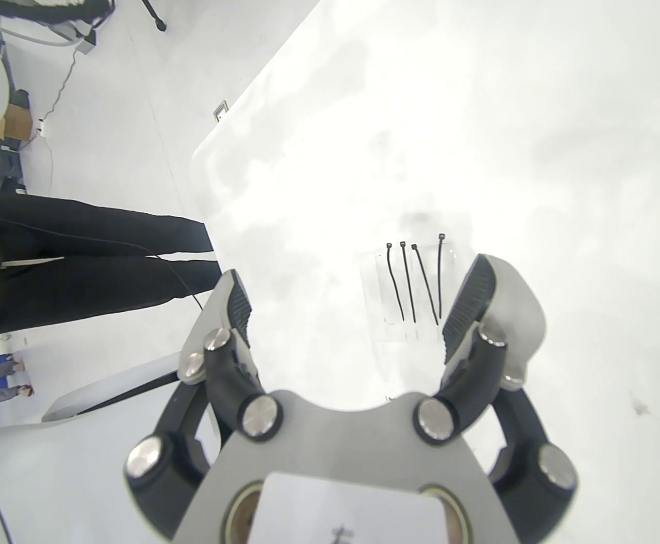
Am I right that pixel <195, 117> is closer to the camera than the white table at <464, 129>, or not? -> No.
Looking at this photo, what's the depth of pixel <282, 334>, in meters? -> The depth is 0.338 m.
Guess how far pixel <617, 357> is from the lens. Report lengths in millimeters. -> I'd say 182 mm.
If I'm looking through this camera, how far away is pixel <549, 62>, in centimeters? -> Close to 19.3 cm.
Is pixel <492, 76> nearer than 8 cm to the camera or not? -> No.
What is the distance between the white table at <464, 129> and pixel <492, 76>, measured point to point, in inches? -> I get 1.9 in.
